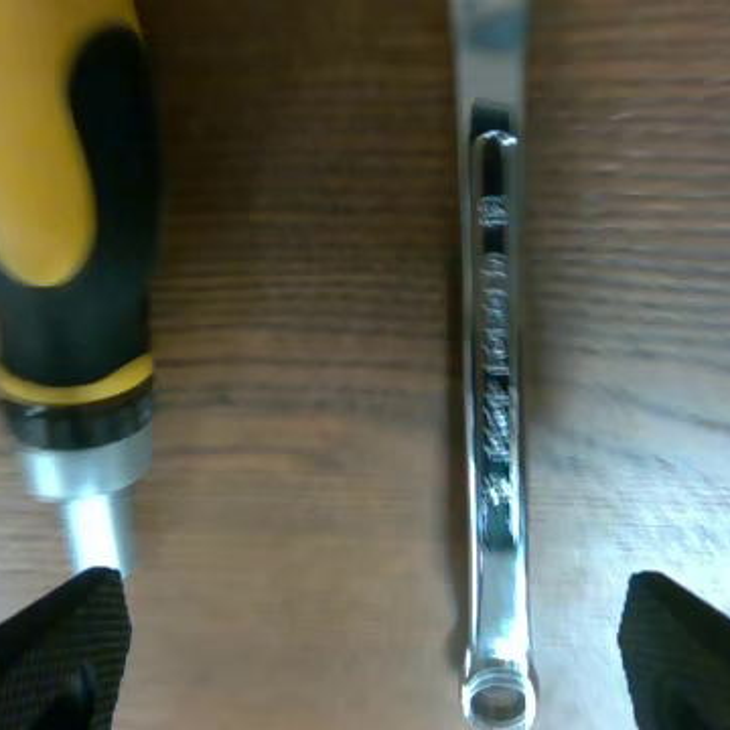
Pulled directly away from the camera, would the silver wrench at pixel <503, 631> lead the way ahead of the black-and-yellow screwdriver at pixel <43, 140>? yes
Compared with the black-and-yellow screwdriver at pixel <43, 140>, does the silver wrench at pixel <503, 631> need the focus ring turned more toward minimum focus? no
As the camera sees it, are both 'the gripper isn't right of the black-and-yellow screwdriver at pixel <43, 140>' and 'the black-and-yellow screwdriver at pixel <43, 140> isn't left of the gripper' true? no
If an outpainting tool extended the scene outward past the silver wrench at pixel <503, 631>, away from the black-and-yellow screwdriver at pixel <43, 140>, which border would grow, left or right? right
